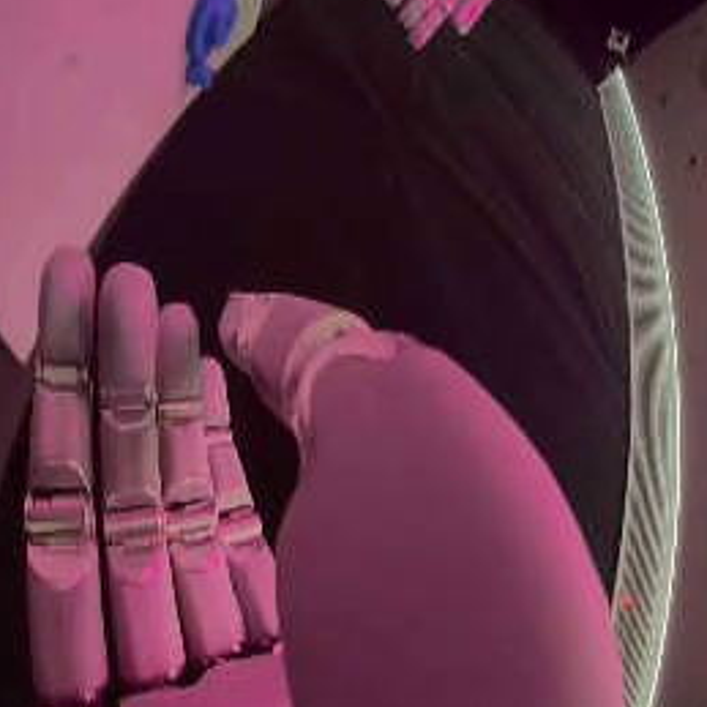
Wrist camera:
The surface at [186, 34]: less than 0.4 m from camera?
yes
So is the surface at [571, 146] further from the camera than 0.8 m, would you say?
yes
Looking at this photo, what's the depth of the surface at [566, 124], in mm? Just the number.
1530
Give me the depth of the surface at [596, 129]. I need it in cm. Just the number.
178.0
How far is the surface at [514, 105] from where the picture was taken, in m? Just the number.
1.273
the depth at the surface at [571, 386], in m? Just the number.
1.168
